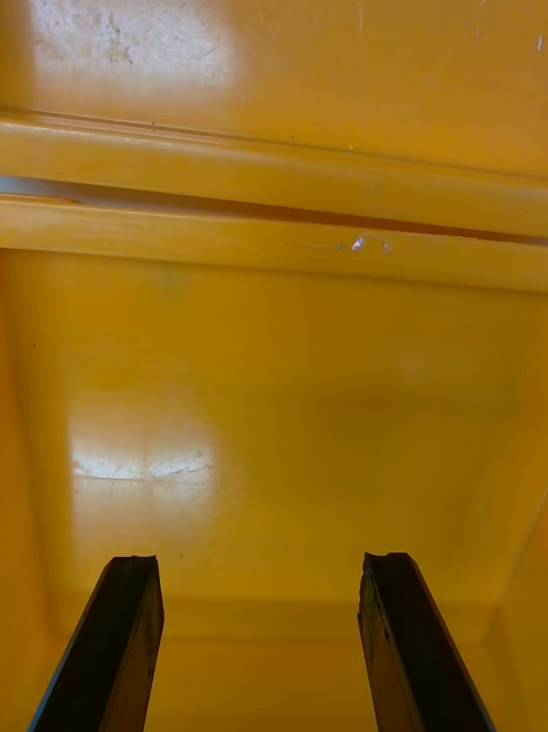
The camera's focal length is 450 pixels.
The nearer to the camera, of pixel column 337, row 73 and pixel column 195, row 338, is pixel column 337, row 73.
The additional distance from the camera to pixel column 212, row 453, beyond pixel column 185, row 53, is 3 inches.
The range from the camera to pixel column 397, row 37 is 7 inches.
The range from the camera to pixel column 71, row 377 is 9 inches.
